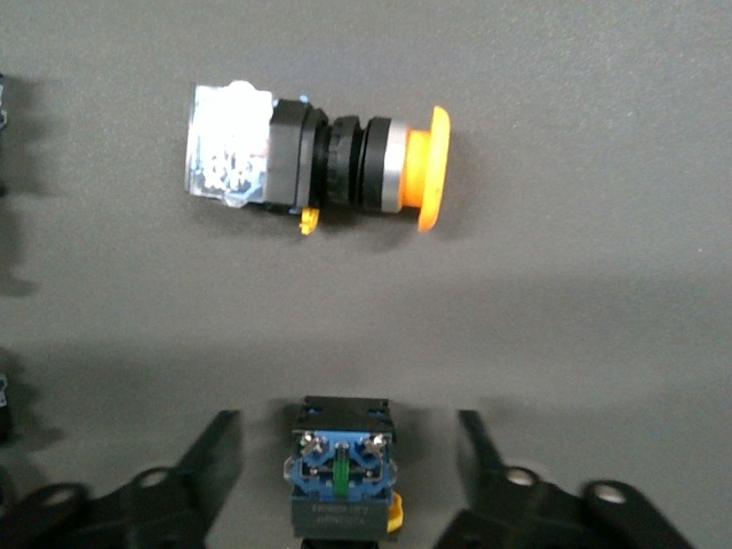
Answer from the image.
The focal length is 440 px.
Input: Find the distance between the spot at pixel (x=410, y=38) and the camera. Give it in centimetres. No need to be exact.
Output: approximately 15 centimetres
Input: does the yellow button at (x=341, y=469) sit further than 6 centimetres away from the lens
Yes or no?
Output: yes
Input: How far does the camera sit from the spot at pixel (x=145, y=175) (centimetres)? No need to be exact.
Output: approximately 16 centimetres
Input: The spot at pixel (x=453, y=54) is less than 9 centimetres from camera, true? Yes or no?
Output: no
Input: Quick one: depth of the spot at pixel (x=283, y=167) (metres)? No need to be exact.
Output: approximately 0.13 metres
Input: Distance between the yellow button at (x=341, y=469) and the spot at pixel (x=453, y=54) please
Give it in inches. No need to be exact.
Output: approximately 6 inches
